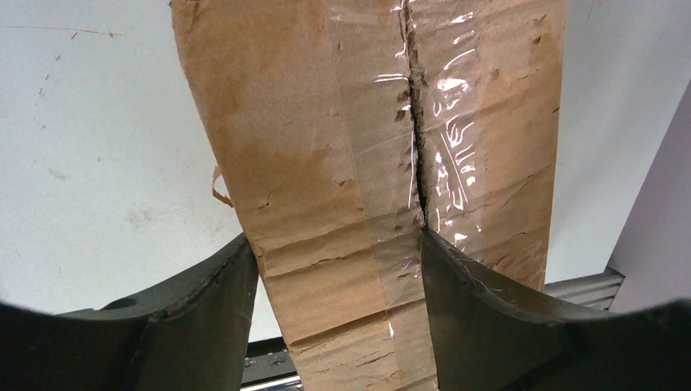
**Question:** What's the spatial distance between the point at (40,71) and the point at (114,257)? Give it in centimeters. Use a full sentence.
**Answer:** distance from the point at (40,71) to the point at (114,257) is roughly 15.6 cm

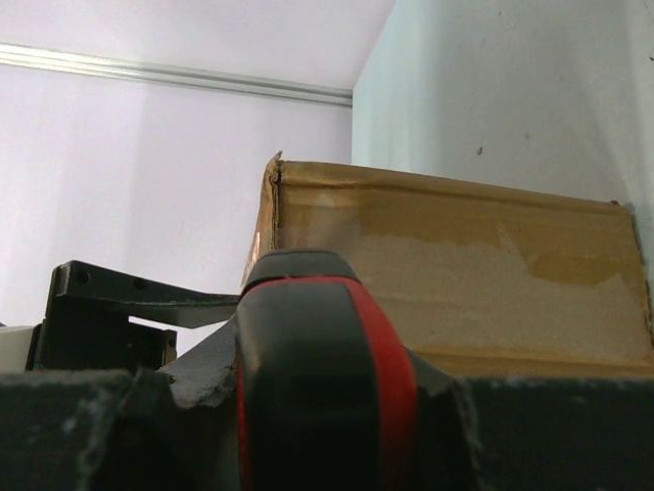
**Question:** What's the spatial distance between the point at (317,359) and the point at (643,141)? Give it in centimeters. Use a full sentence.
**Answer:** distance from the point at (317,359) to the point at (643,141) is roughly 26.9 cm

